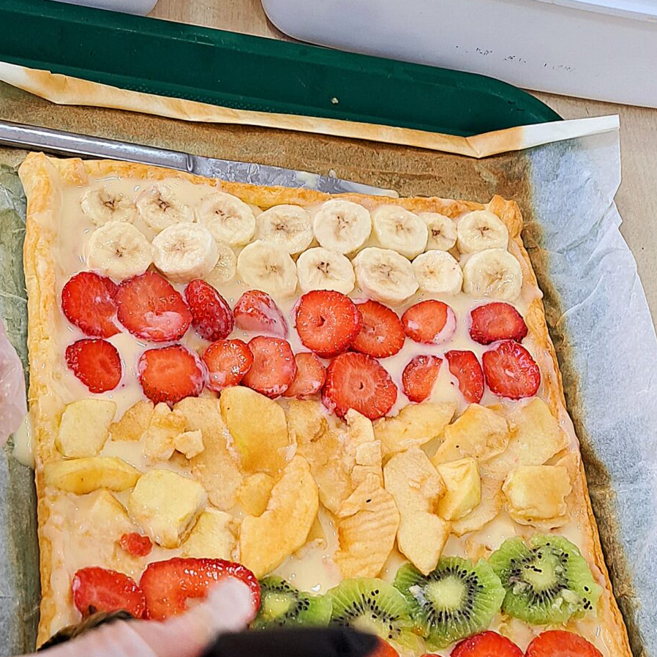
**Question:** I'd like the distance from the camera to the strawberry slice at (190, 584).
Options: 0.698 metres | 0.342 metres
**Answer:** 0.698 metres

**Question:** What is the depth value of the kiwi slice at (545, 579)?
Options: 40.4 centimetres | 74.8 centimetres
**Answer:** 74.8 centimetres

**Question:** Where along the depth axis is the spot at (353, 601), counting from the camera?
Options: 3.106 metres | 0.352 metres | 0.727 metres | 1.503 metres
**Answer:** 0.727 metres

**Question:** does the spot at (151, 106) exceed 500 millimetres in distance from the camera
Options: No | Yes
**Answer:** Yes

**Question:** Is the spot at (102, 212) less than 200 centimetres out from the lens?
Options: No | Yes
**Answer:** Yes

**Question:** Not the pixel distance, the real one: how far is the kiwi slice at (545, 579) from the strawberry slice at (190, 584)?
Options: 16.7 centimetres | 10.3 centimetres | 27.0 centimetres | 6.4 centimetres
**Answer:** 16.7 centimetres

